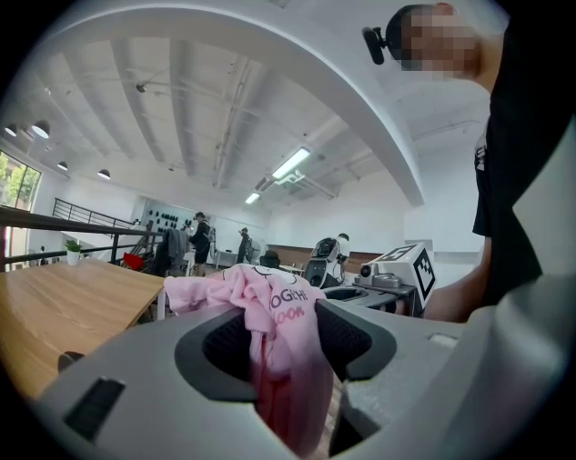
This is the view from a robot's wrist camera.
**Question:** Looking at this photo, is the pink garment near column 275, row 347 or the surface at column 302, row 166 farther from where the picture was taken?
**Answer:** The surface at column 302, row 166.

**Question:** Is the separation between the surface at column 342, row 110 and the camera under 38 centimetres? True or false?
**Answer:** False.

**Question:** What is the true 3D distance from the pink garment near column 275, row 347 to the surface at column 232, row 169 (centimetres)?
**Answer:** 470 centimetres.

**Question:** Kindly provide the distance between the surface at column 167, row 257 and the surface at column 390, row 247. In centimetres, please.
**Answer:** 325 centimetres.

**Question:** Depth estimate for the surface at column 259, row 168, please. In centimetres, please.
**Answer:** 372 centimetres.

**Question:** Say the depth of the surface at column 167, row 257. In centimetres, please.
**Answer:** 130 centimetres.

**Question:** Can you tell how far the surface at column 257, row 169 is from the camera (centimetres)?
**Answer:** 380 centimetres.

**Question:** So how far away from us is the surface at column 232, row 169 in this picture (centimetres)?
**Answer:** 397 centimetres.

